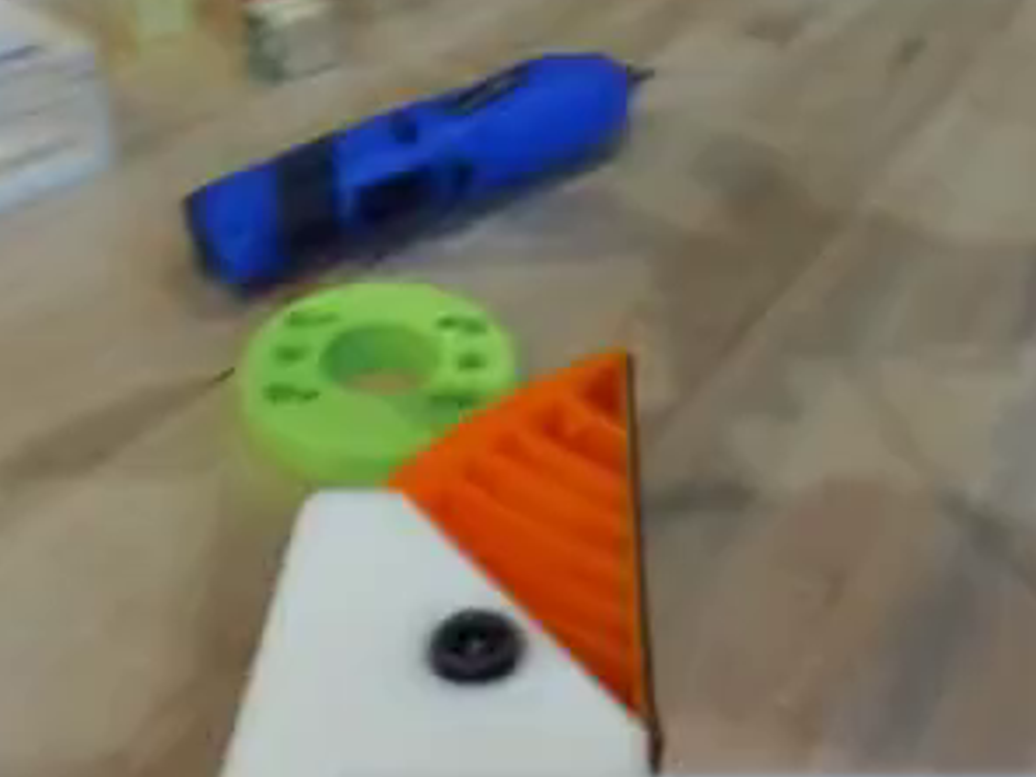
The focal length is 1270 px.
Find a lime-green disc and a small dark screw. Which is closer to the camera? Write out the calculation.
Lime-green disc: at (379, 358), depth ≈ 43.0 cm
Small dark screw: at (481, 638), depth ≈ 12.1 cm
Compare the depths: 12.1 < 43.0
Closer: small dark screw
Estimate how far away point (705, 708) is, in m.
0.340
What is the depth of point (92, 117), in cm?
50.8
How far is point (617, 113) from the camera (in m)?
0.551
